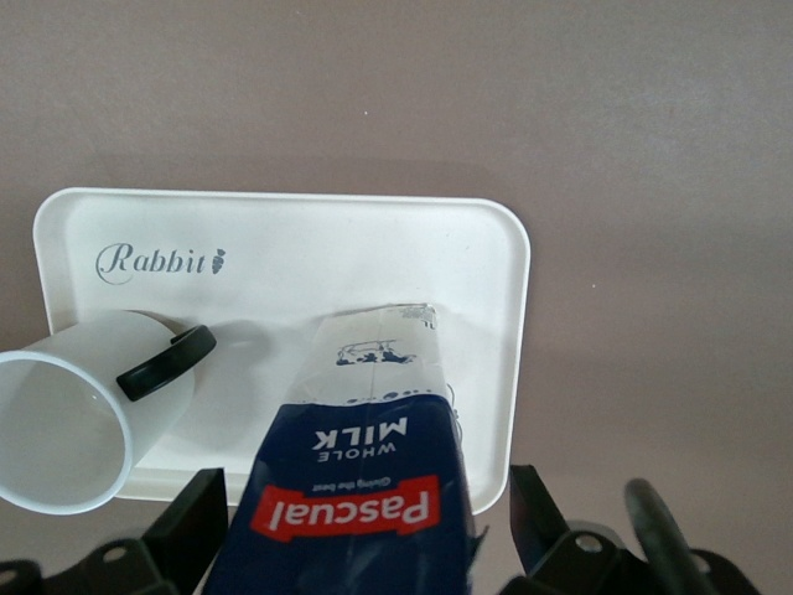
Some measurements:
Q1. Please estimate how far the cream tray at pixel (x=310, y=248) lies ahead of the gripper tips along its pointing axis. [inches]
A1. 5.8

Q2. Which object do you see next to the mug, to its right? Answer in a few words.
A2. The milk carton.

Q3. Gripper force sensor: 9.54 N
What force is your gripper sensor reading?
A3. My gripper force sensor reads 9.54 N.

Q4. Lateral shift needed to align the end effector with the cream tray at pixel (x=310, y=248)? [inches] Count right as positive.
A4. -1.7

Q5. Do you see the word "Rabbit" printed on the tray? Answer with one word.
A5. Yes

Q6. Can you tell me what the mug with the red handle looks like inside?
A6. The mug's handle is black, not red, and its inside is white.

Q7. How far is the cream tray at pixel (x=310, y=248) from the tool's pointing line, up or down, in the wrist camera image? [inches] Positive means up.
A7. +3.0

